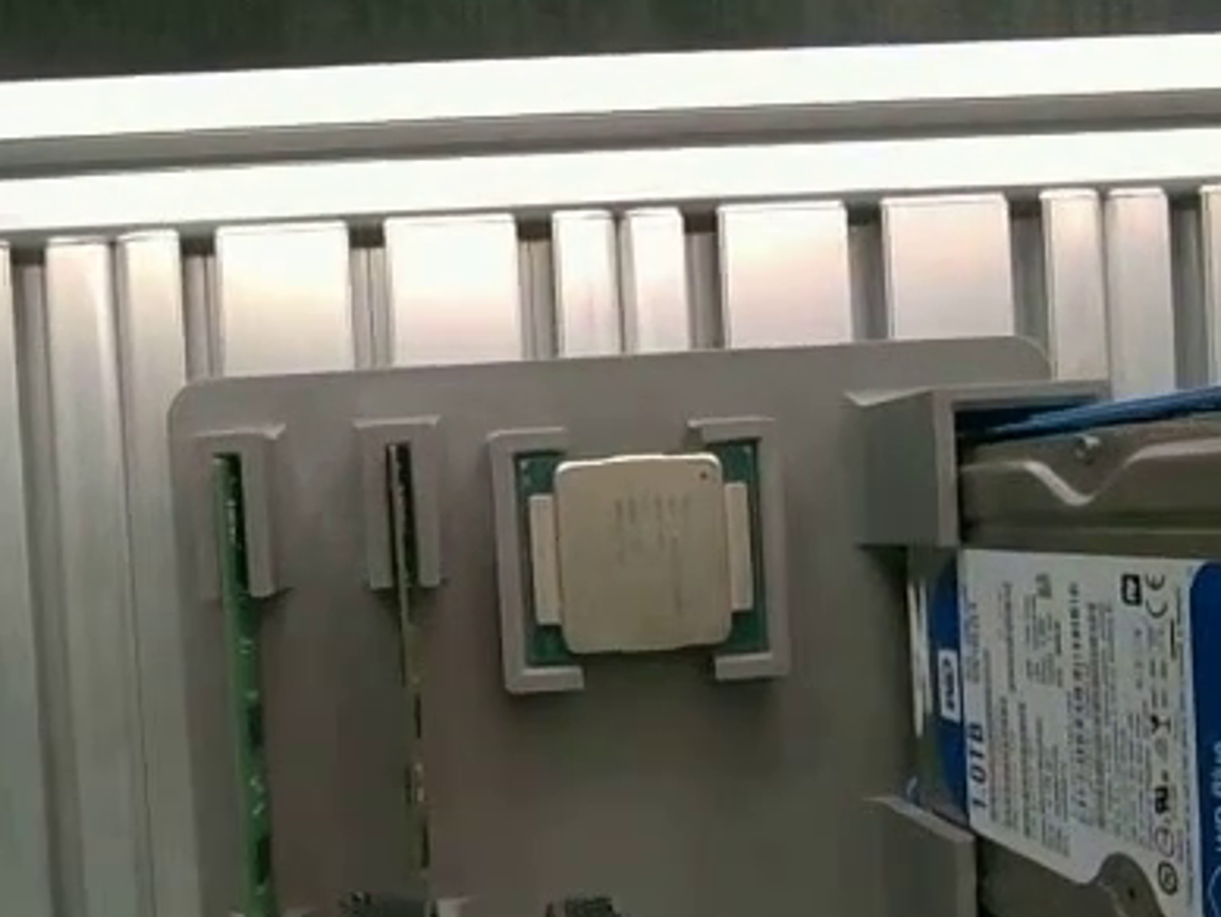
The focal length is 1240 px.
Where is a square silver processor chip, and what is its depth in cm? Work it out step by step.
Location: (641, 519)
Endpoints: (641, 456), (641, 651)
Size in pixels = 651 - 456 = 195 px
Real size ≈ 4.3 cm
Distance = focal length × real size / size in pixels = 1240 × 4.3 / 195 = 27.3 cm
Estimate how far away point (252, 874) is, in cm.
26.8
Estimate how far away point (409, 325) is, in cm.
29.2
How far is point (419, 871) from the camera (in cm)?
28.4
